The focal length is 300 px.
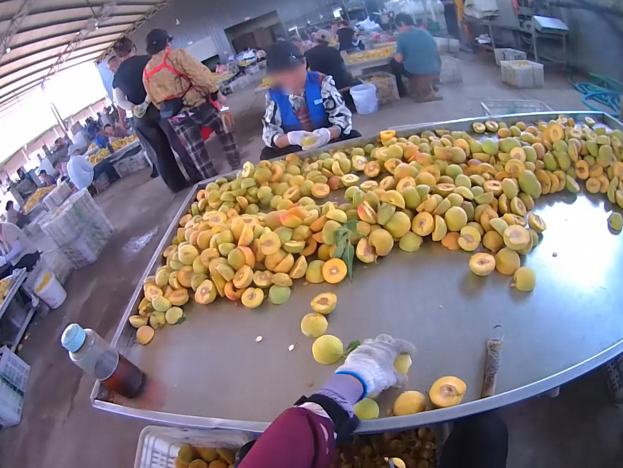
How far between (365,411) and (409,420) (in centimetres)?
9.2

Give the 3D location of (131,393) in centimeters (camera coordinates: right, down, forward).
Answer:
(-47.3, 41.9, 59.8)

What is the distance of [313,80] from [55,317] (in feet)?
8.962

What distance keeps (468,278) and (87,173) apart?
4.918 meters

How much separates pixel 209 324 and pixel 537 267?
2.782 ft

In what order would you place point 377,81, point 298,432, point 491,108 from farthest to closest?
point 377,81 > point 491,108 > point 298,432

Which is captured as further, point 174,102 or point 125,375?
point 174,102

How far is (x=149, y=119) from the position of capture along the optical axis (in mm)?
2202

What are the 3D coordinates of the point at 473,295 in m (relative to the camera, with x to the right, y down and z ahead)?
(0.355, 0.130, 0.571)

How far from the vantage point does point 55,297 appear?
169.2cm

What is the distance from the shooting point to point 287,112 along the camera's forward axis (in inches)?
54.86

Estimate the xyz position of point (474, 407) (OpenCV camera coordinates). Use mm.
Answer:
(264, 267, 359)

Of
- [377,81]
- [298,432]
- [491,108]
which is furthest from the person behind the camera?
[377,81]

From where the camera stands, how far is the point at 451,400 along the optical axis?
1.293 feet

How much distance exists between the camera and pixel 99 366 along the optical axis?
53.4cm

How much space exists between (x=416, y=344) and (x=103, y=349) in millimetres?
698

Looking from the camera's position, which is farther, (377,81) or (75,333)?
(377,81)

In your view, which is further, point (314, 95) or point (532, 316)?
point (314, 95)

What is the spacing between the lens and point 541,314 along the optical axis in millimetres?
466

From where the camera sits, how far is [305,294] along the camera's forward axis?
0.723 metres

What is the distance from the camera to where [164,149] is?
2.433 m

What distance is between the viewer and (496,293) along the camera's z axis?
0.554m

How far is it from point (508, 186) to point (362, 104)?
7.728 feet
